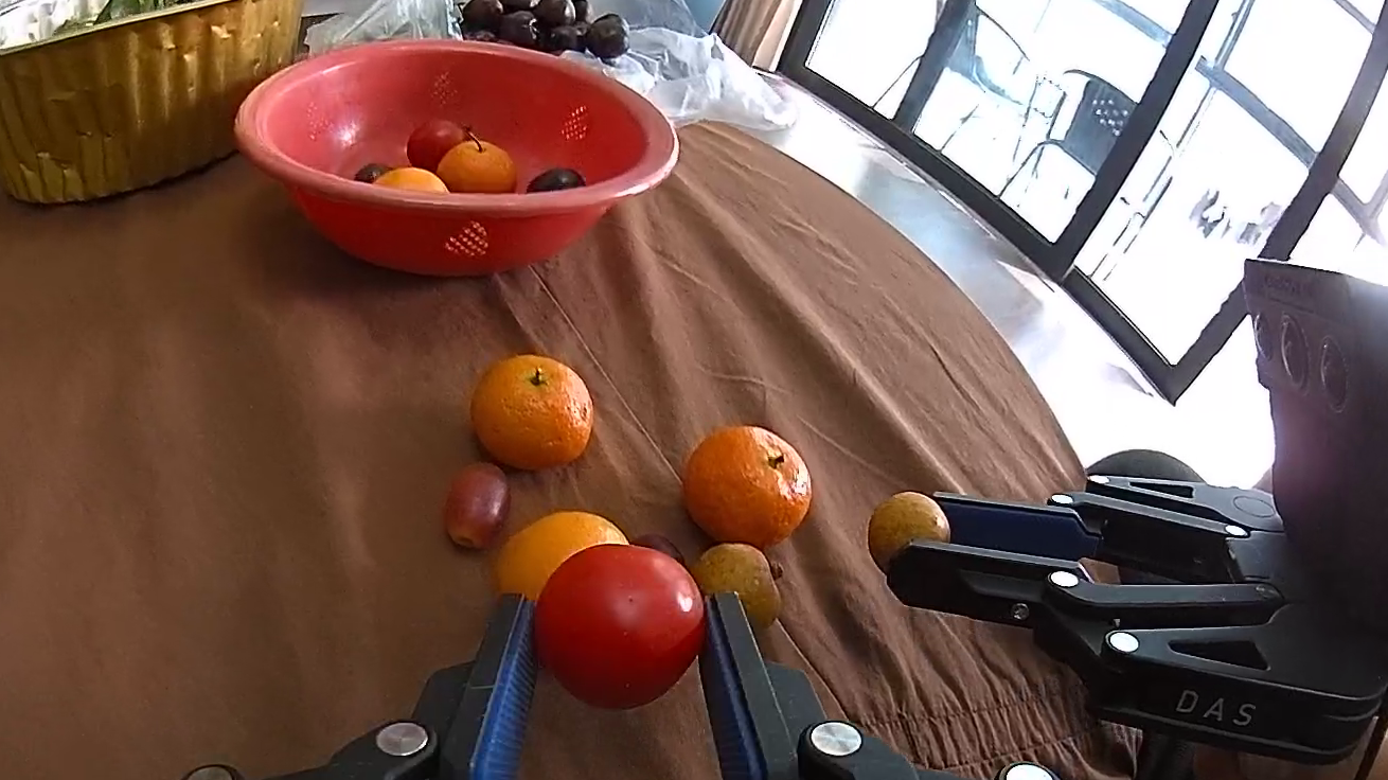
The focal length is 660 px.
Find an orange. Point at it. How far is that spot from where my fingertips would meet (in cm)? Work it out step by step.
Where the fingertips would meet: pixel (615, 619), depth ≈ 13.1 cm
Orange: pixel (745, 479), depth ≈ 18.9 cm
Ahead = object depth - fingertip depth = 18.9 - 13.1 = 5.8 cm
Right of the fingertips ≈ 3.8 cm
Down from the fingertips ≈ -2.6 cm
Distance = √(ahead² + right² + down²) = √(5.8² + 3.8² + (-2.6)²) = 7.4 cm
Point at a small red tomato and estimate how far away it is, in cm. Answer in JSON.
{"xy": [622, 613], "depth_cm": 10.7}
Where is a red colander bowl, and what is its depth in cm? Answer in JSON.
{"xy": [327, 116], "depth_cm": 27.7}
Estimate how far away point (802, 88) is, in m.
2.33
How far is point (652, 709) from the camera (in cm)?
16.7
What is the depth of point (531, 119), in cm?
32.8
